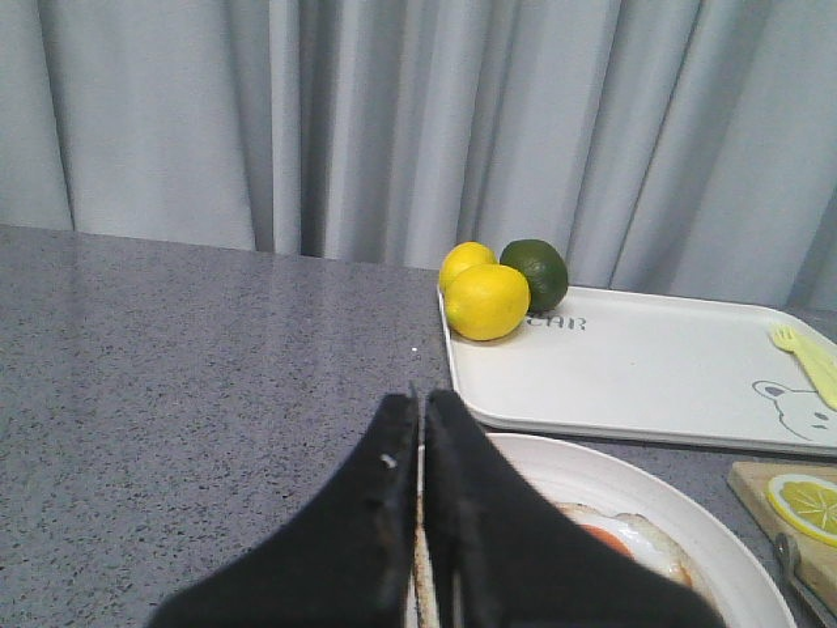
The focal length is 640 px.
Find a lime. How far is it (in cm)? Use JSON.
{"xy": [536, 258], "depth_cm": 60.3}
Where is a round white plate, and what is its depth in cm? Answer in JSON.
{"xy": [568, 471], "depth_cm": 37.3}
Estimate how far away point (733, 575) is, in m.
0.308
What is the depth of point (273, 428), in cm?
40.7
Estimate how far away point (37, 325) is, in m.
0.500
